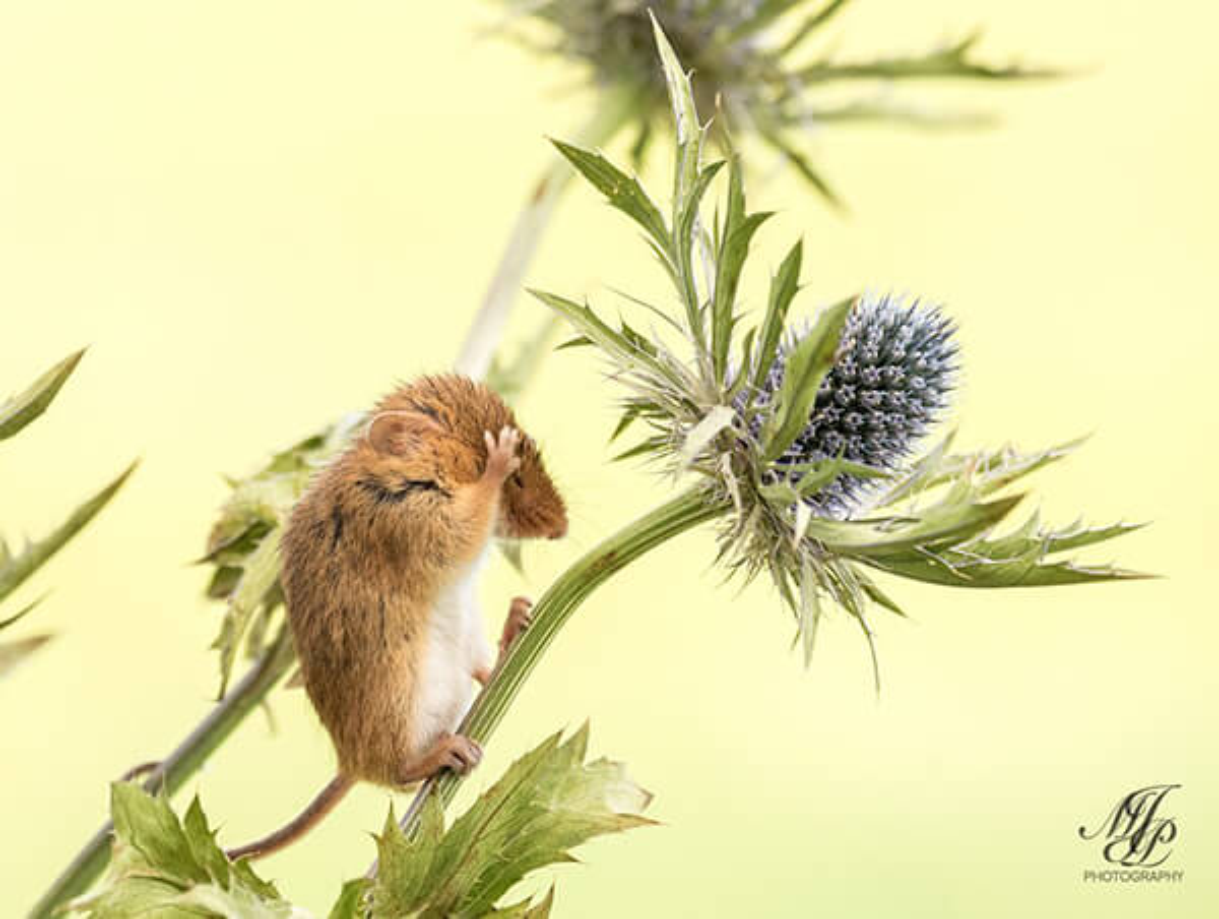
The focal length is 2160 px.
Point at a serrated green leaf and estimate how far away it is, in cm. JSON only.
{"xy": [1012, 560], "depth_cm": 21.7}
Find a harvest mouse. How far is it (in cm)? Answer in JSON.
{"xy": [405, 582], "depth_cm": 23.4}
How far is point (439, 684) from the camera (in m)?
0.23
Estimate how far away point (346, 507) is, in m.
0.23
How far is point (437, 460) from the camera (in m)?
0.24
